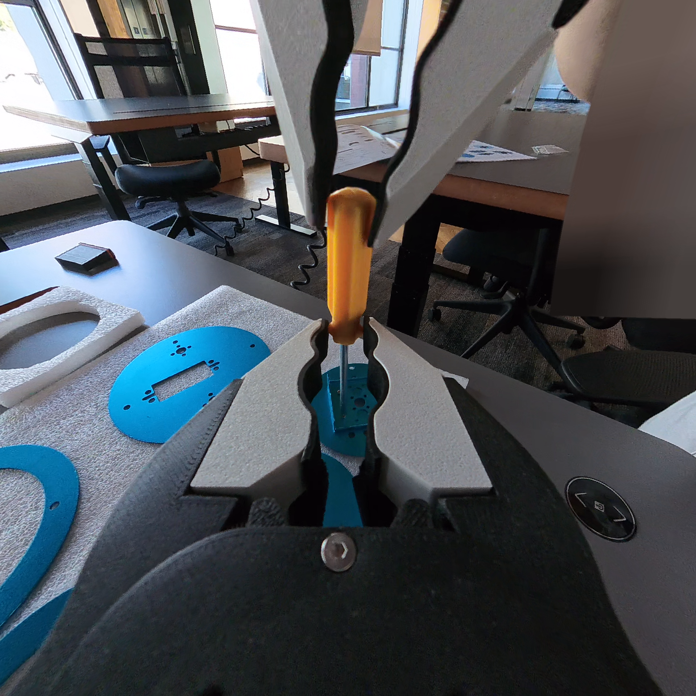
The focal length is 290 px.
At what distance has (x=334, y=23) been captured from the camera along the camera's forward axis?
0.07m

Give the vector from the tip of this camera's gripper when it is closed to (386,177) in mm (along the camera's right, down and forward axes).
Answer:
(12, -34, -70)

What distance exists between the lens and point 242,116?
124.2 cm

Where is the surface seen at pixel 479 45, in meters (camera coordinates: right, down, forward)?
(0.027, -0.063, 0.061)

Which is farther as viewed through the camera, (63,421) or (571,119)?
(571,119)

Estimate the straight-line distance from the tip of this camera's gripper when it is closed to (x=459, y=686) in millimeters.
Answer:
130

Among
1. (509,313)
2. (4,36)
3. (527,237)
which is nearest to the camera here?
(527,237)

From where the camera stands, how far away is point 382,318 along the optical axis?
1438mm

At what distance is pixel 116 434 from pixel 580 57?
354 mm

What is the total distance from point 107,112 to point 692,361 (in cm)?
173.1

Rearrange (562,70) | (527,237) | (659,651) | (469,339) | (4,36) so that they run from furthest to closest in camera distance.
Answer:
(4,36) > (469,339) > (527,237) > (562,70) > (659,651)

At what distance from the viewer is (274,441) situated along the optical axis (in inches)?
2.92

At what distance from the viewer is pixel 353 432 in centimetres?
19.9

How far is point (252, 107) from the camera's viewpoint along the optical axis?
129.6cm

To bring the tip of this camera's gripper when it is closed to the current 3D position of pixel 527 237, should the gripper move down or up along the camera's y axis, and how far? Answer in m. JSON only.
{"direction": "up", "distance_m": 0.353}

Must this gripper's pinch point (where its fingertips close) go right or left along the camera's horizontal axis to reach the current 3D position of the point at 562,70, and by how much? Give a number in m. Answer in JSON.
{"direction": "right", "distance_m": 0.137}

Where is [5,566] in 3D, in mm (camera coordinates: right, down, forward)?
(-168, 107, 144)

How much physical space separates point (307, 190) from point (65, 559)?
0.686 ft

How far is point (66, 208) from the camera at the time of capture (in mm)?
2393

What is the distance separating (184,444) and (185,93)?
237.4cm

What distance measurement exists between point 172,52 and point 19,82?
158.0 centimetres

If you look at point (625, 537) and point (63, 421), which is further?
point (63, 421)

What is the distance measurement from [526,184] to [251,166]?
3983 mm

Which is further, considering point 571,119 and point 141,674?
point 571,119

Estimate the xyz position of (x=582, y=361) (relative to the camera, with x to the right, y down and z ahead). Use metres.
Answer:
(0.321, 0.019, 0.400)

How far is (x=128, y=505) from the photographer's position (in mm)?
61

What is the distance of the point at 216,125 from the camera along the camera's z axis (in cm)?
127.8
